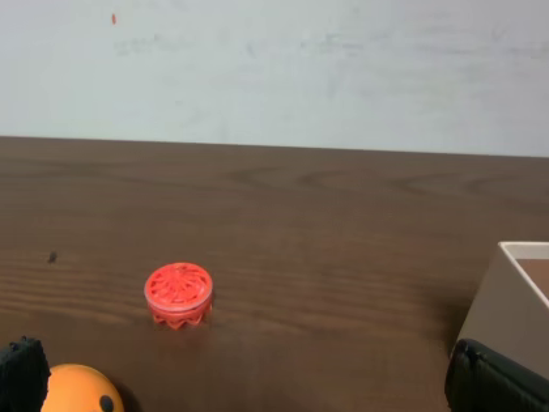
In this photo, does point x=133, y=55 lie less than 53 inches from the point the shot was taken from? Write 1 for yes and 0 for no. 1
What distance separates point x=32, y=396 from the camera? about 3.4 inches
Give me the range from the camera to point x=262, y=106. about 23.0 inches
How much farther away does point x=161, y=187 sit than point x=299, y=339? about 7.1 inches
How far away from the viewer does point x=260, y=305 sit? about 13.5 inches
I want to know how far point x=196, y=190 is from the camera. about 19.5 inches
